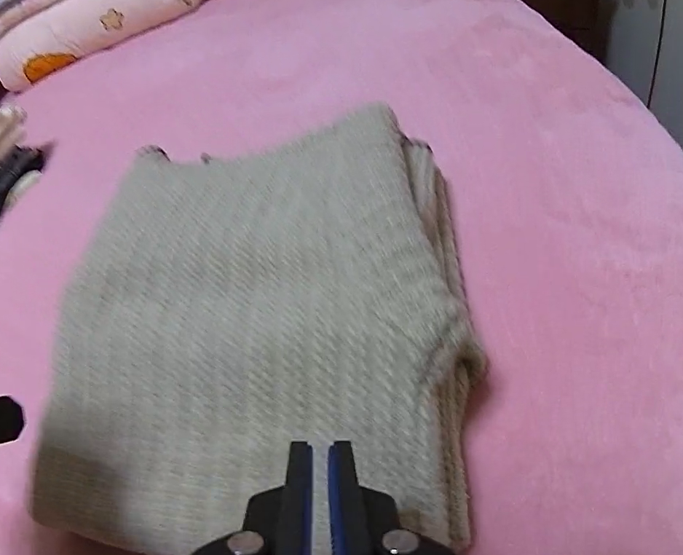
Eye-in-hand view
Prompt: What is the Euclidean distance between the spot at (x=178, y=422) and the spot at (x=186, y=257), in inches?
Response: 4.2 in

Prompt: Tell me the distance between the camera and the spot at (x=186, y=257). Use inches.
Response: 10.5 in

Prompt: How long would a straight line from the spot at (x=183, y=400) to the spot at (x=2, y=484) be, in inches?
Response: 7.2 in

Prompt: Which lies at the greater depth: the spot at (x=453, y=523) or the spot at (x=176, y=287)?
Response: the spot at (x=176, y=287)

Prompt: Work out how far the spot at (x=178, y=422) is from the camera's viewpoint. Use inches.
Response: 8.2 in

Prompt: Give me the range from the camera to the spot at (x=2, y=484). Use inches.
Response: 8.9 in

